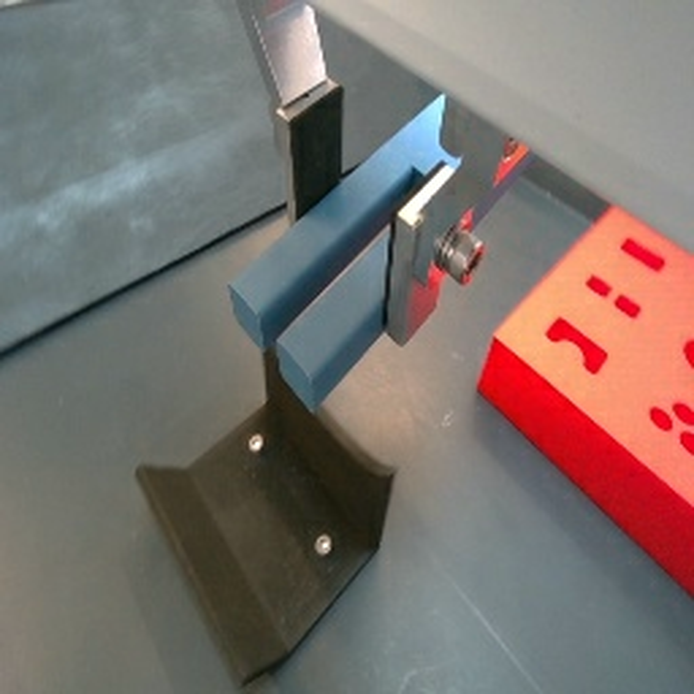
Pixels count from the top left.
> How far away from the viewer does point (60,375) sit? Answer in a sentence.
Relative to the camera, point (60,375) sits at a depth of 13.6 in.
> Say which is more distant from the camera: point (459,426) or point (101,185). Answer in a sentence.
Given point (459,426) and point (101,185), the farther one from the lens is point (101,185).
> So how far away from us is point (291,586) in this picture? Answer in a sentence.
Relative to the camera, point (291,586) sits at a depth of 10.3 in.
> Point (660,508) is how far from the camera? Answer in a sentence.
From where the picture was taken, point (660,508) is about 10.7 in away.
